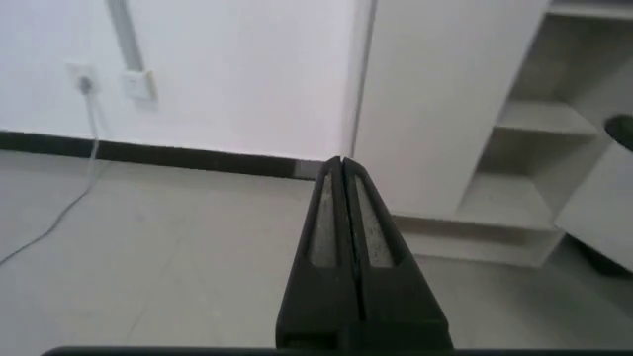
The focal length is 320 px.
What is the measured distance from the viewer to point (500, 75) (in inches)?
17.08

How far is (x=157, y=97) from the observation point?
0.73 m

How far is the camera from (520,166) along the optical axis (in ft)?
2.31

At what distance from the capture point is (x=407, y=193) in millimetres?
566

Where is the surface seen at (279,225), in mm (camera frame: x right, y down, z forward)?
(-74, 98, 706)

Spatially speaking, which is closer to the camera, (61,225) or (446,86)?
(446,86)

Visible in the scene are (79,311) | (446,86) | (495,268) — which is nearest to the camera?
(446,86)

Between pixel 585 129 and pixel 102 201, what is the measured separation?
3.164 feet

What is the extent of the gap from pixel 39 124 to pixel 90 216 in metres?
0.31

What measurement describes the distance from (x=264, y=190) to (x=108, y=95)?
418mm

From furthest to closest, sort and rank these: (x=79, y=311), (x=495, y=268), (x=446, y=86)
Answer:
1. (x=495, y=268)
2. (x=79, y=311)
3. (x=446, y=86)

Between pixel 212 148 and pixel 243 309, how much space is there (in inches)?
15.89

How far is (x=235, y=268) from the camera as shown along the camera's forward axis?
621mm

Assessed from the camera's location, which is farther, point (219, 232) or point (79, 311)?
point (219, 232)

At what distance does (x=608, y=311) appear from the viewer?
23.75 inches

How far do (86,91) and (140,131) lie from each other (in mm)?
137

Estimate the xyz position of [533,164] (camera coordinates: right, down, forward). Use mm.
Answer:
(466, -35, 672)

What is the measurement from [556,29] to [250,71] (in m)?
0.58

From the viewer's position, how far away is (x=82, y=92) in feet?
2.38

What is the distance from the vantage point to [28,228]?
670mm

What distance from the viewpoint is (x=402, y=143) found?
0.51 m

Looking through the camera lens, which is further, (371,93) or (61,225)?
(61,225)

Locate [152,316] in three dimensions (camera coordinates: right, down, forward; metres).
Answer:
(-0.272, 0.230, 0.543)
